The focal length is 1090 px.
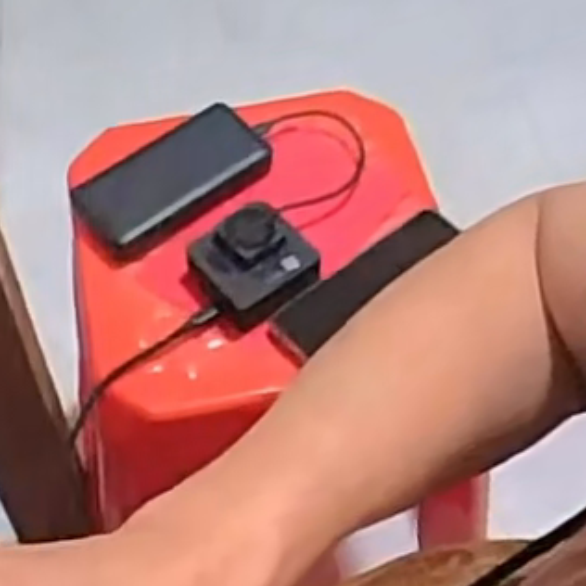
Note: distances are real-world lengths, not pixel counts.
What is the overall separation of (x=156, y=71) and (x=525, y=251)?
1452mm

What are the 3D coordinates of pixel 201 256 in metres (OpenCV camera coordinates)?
(-0.069, -0.027, 0.815)

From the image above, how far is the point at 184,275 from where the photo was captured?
82.3 centimetres

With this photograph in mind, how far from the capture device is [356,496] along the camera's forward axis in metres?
0.37

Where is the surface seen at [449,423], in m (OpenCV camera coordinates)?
(0.053, 0.044, 0.388)

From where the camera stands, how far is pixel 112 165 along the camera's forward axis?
87.5 centimetres

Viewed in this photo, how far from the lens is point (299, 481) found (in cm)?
36.0

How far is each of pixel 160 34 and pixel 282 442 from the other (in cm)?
150.4

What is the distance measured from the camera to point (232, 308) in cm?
79.9

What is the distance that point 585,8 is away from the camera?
6.371 ft

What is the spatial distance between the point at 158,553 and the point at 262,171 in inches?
22.71

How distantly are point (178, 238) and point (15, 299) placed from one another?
134mm

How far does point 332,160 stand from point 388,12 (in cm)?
104.4

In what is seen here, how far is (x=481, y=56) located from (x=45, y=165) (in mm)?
782

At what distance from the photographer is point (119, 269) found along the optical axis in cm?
82.8

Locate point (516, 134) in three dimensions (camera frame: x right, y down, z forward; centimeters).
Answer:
(39.5, -28.5, 197.6)

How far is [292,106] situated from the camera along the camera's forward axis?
3.032ft

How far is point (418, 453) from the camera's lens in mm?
383
